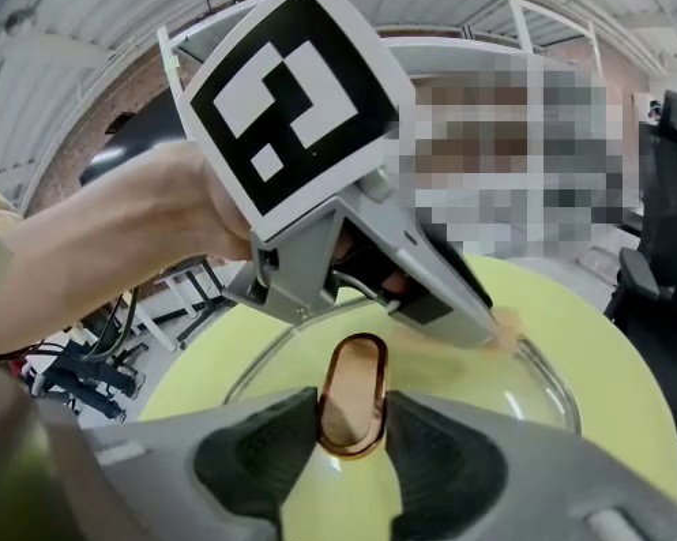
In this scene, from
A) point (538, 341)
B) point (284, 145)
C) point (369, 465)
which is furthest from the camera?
point (538, 341)

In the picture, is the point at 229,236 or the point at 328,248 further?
the point at 229,236

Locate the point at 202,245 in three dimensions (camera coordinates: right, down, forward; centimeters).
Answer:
(-9.6, -1.9, 13.3)

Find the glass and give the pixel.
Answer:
(508, 389)

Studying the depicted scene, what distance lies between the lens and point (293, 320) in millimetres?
144

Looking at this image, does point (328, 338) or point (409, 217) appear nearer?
point (409, 217)

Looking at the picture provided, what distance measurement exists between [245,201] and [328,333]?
0.19 meters

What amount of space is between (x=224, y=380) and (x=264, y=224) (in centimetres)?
24.4

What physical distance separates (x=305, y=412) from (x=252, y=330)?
0.25 meters

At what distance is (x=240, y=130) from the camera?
69 mm

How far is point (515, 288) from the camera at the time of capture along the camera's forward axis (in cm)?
20.4

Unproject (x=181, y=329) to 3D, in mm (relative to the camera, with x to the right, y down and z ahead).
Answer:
(-1757, 615, 1947)

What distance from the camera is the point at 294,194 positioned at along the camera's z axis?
0.07 metres

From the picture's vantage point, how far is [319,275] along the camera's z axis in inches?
3.84

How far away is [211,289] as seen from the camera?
6.307 ft

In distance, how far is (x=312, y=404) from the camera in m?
0.08

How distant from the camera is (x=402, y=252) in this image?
8.9cm

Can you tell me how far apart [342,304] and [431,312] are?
16.5 centimetres
